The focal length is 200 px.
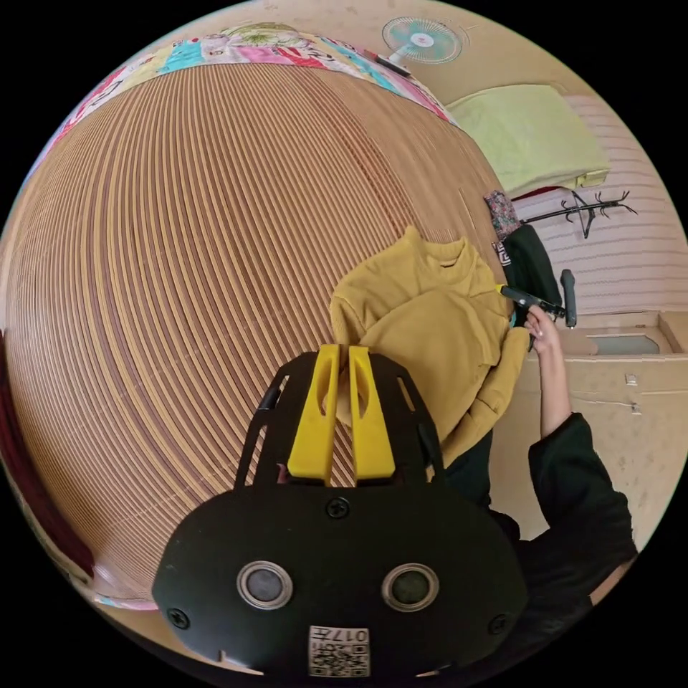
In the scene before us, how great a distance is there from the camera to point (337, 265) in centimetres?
20.4
